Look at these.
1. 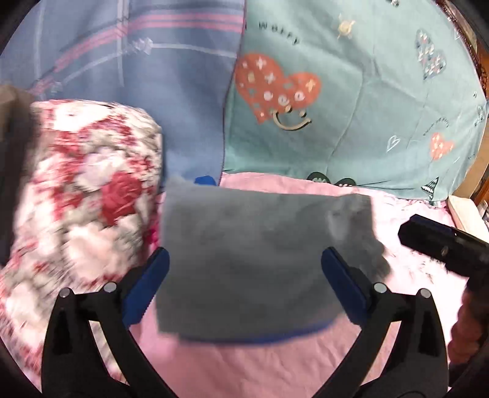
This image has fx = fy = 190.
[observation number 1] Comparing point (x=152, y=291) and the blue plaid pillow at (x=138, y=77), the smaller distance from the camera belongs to point (x=152, y=291).
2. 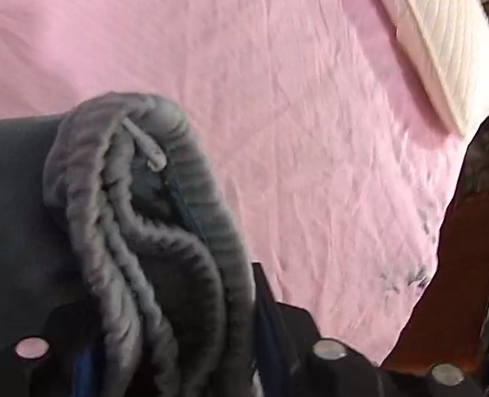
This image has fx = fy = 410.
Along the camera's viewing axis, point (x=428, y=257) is 425 mm out.
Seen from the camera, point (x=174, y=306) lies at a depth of 104 mm.
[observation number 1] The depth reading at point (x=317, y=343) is 210 mm.
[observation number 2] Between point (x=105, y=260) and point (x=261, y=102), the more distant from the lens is point (x=261, y=102).
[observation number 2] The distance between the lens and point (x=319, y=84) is 376 mm.
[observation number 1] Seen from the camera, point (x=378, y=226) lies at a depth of 387 mm.
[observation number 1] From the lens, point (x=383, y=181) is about 412 mm away.
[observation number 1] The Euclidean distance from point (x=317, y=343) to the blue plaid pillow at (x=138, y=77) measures 510 mm.
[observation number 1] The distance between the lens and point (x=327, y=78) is 254 mm.
